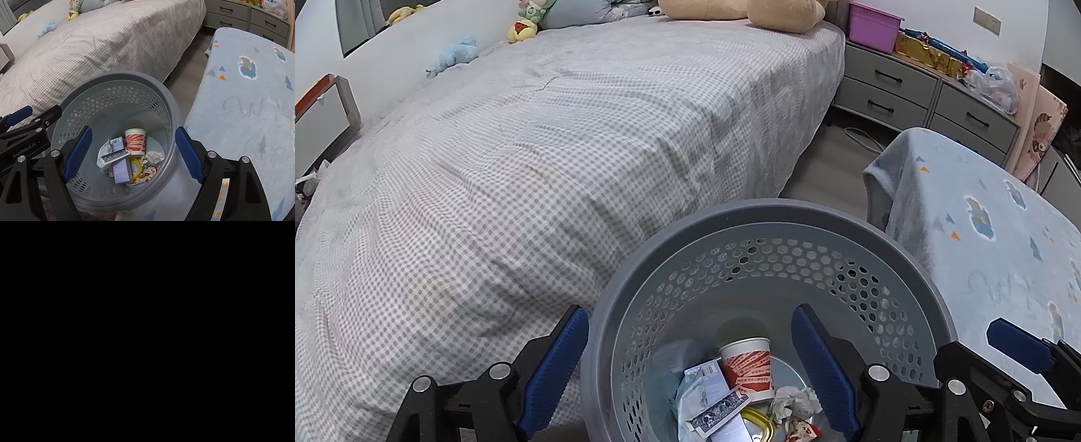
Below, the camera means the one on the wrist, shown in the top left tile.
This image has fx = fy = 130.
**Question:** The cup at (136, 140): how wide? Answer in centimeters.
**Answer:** It's about 6.0 cm across.

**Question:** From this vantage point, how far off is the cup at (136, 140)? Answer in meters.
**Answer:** Approximately 0.372 m.

